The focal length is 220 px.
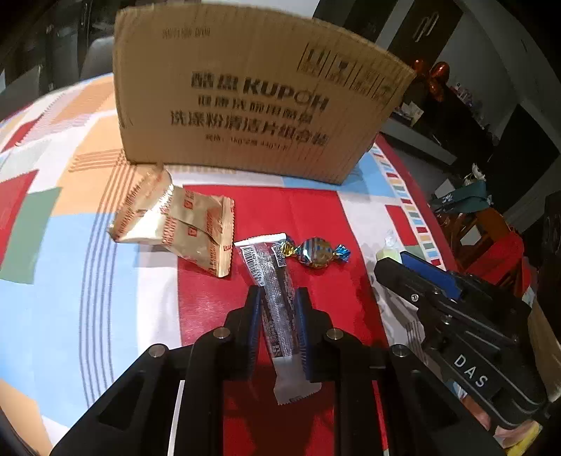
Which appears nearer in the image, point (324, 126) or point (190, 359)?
point (190, 359)

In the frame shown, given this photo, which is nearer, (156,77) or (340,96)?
(156,77)

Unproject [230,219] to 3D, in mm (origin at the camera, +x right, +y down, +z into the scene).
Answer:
(-37, -15, 166)

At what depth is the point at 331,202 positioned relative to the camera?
0.219 metres

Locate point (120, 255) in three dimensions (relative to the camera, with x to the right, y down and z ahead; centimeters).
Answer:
(-11.7, 1.3, 12.9)

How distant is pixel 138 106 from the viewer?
0.391 ft

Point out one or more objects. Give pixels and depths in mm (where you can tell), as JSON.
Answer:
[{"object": "dark stick pack", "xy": [275, 291], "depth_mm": 123}, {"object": "patterned cloth", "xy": [70, 253]}, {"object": "cardboard box", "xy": [259, 102], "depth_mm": 138}]

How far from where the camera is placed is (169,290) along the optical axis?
5.13 inches

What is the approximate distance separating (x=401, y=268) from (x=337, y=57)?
0.149m

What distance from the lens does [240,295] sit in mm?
144

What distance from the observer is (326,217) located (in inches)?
8.09

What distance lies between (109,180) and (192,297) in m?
0.145

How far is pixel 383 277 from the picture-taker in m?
0.127

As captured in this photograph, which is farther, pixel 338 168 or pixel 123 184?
pixel 338 168

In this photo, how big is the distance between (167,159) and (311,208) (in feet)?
0.481

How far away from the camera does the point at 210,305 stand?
13.4 cm

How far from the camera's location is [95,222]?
0.437ft

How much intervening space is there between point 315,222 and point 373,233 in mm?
71
